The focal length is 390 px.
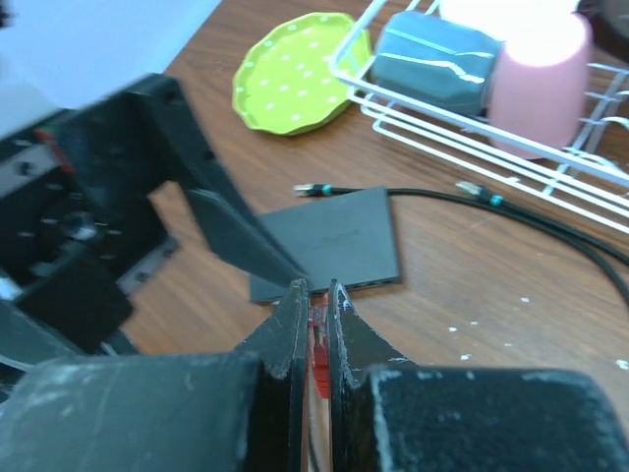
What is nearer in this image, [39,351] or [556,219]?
[39,351]

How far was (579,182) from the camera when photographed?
33.6 centimetres

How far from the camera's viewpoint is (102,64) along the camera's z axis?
60.4 centimetres

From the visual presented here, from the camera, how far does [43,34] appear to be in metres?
0.54

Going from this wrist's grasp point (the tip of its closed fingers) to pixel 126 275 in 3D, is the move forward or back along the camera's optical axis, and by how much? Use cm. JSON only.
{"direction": "forward", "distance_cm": 5.6}

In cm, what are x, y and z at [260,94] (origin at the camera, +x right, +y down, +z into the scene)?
(-8.4, -20.2, 52.9)

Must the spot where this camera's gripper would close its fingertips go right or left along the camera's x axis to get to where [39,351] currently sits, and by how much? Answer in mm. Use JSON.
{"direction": "left", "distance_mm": 100}

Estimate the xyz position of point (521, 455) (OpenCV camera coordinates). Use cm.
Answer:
(1.5, 1.6, 2.9)

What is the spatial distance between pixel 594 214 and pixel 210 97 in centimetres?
51.4

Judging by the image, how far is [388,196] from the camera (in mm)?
419

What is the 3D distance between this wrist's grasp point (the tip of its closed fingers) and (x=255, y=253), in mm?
60

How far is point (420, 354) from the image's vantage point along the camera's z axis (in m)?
0.35

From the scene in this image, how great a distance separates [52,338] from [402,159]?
14.43 inches

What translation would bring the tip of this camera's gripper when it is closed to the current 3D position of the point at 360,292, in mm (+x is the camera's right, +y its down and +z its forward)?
(40, 33, 244)

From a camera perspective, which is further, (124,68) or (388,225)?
(124,68)

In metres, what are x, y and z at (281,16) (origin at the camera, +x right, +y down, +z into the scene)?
(-0.063, -0.347, 0.590)

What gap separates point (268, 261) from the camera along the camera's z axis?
0.642 feet

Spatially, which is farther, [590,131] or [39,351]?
[590,131]

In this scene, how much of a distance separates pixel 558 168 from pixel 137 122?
35.0 cm

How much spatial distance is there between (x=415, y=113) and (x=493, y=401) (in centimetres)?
44.9

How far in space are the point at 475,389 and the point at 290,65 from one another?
56.3cm

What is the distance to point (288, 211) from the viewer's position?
42.7cm

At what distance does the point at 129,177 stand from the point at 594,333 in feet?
1.16

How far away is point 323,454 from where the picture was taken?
35.0 centimetres

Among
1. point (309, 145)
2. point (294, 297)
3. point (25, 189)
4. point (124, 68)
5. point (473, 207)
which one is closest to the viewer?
point (294, 297)

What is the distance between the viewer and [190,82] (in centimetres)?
61.5

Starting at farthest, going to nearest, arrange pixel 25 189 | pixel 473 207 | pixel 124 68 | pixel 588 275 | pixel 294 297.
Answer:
pixel 124 68 > pixel 473 207 > pixel 588 275 > pixel 25 189 > pixel 294 297
